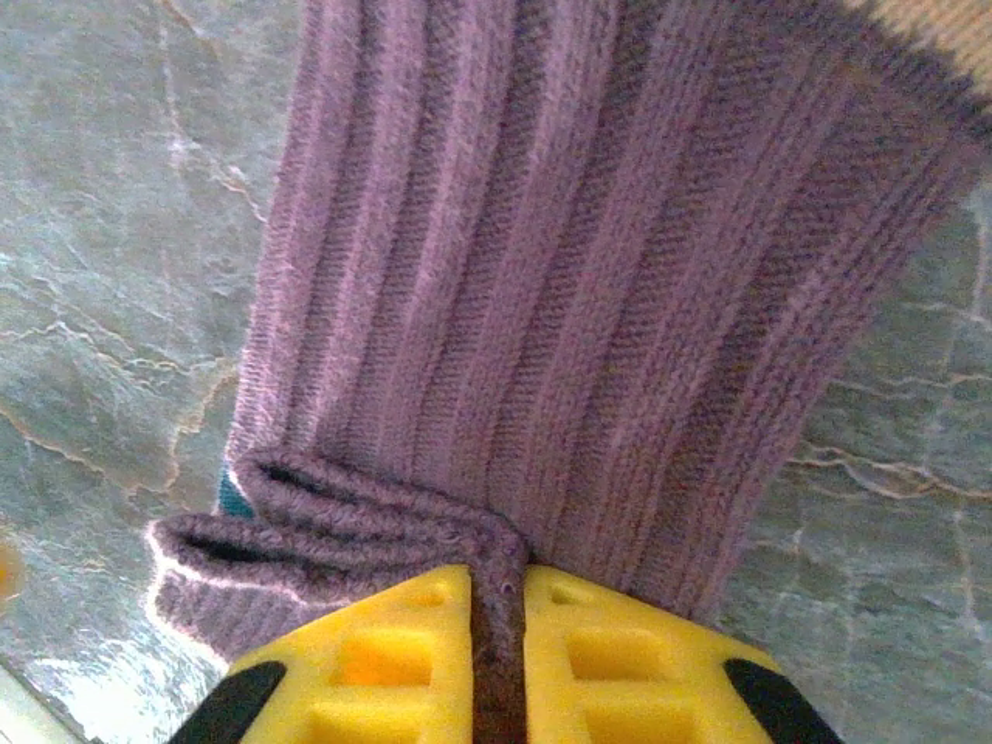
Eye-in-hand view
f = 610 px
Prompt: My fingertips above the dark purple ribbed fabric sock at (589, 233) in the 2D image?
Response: no

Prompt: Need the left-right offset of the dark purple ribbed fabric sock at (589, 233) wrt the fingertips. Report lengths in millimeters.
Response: 10 right

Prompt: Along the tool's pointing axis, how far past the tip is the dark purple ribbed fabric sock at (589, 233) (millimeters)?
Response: 6

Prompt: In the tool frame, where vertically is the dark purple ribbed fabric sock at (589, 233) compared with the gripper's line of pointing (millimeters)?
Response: 55 up

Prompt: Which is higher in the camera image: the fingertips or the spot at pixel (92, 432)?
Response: the spot at pixel (92, 432)

